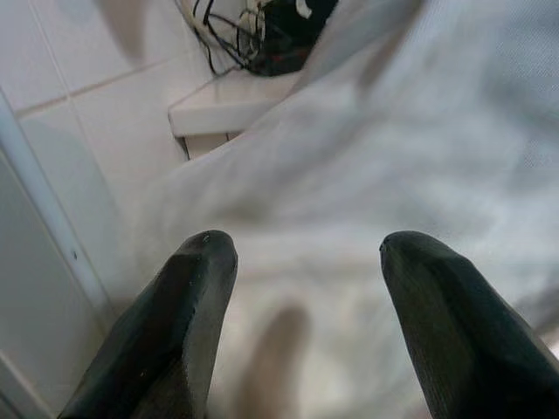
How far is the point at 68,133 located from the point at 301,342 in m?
0.24

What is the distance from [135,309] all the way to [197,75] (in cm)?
53.3

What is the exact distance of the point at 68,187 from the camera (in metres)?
0.27

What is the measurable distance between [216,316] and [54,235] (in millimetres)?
250

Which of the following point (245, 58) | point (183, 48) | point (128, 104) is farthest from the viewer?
point (245, 58)

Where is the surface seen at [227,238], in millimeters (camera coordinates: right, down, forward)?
(-15, 8, 99)

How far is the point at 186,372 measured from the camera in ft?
0.20

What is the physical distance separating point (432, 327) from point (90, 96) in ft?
1.07

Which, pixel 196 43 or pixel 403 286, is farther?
pixel 196 43

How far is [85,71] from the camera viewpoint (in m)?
0.30

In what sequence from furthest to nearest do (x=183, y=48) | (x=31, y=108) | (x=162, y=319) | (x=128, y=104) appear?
1. (x=183, y=48)
2. (x=128, y=104)
3. (x=31, y=108)
4. (x=162, y=319)

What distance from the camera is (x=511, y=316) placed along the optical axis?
62mm

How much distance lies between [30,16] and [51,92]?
50 millimetres

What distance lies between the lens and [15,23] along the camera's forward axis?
0.769 feet

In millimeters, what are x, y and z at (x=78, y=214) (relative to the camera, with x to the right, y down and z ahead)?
(-165, 3, 284)

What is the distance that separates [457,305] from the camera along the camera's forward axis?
0.07 metres

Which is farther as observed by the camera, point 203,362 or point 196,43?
point 196,43

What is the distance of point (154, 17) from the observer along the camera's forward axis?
1.372ft

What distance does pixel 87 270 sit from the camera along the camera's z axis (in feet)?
0.97

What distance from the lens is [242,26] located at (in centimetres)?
66.6

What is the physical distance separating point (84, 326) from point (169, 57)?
33.4cm

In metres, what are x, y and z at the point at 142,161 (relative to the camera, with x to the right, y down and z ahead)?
(-0.150, -0.052, 0.381)

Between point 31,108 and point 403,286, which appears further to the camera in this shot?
point 31,108
